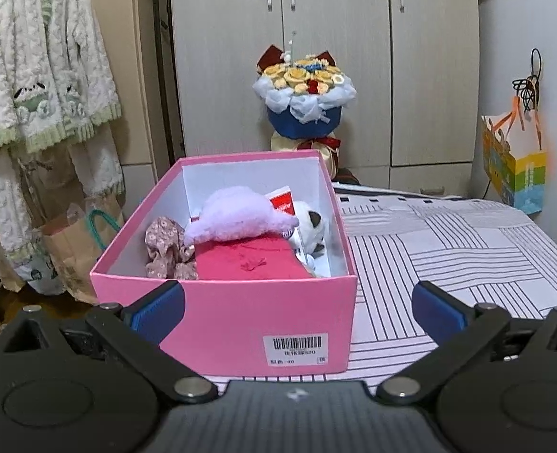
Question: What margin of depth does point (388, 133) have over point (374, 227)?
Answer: 636 mm

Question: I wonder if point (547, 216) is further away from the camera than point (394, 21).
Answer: no

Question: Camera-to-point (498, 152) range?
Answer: 817 mm

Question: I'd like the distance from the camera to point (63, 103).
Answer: 912 mm

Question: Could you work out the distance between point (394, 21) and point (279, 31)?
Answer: 380 mm

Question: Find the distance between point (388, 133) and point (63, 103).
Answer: 1083 mm

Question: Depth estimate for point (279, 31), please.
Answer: 995 mm

